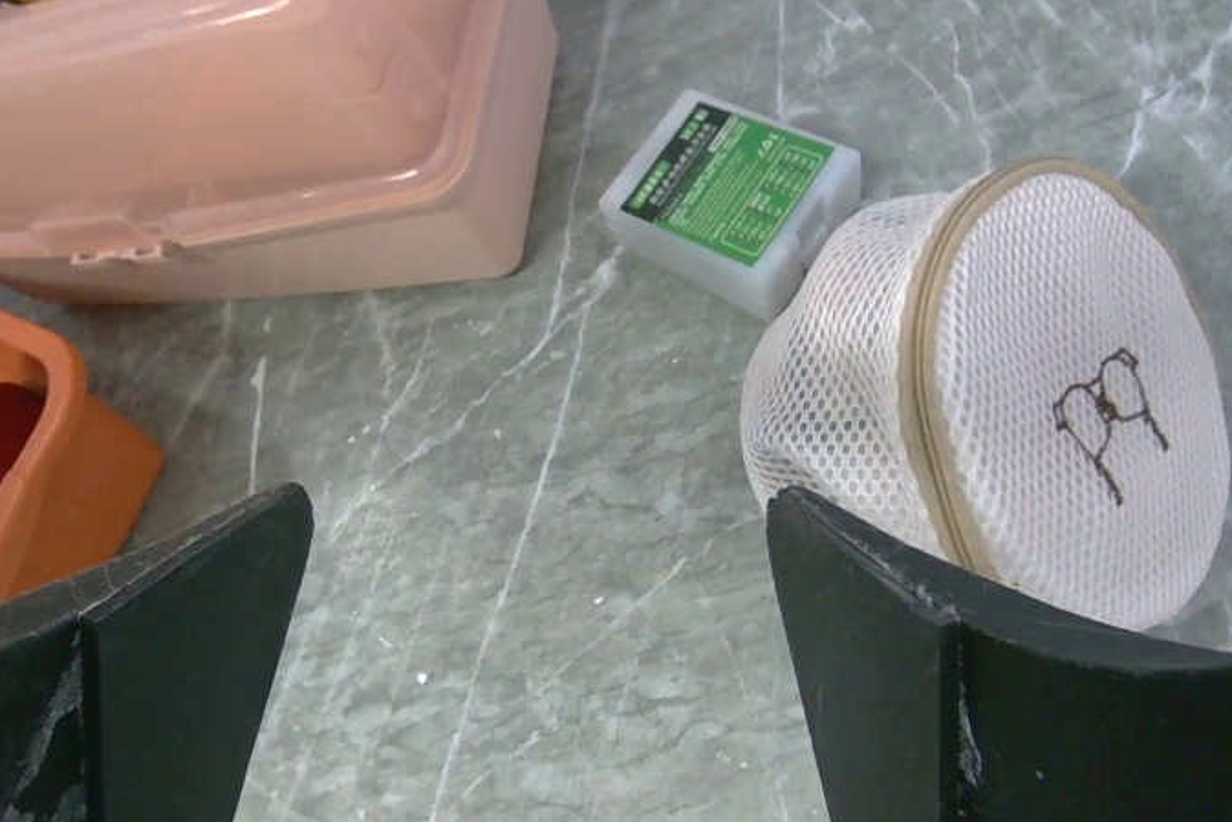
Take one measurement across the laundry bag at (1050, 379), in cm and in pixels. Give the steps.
True span ≈ 16.4 cm
Endpoints: (798, 291), (1225, 440)
Span in the image = √((1225 − 798)² + (440 − 291)²) = 452 px
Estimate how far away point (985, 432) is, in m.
0.227
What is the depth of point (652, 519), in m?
0.388
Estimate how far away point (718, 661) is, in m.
0.353
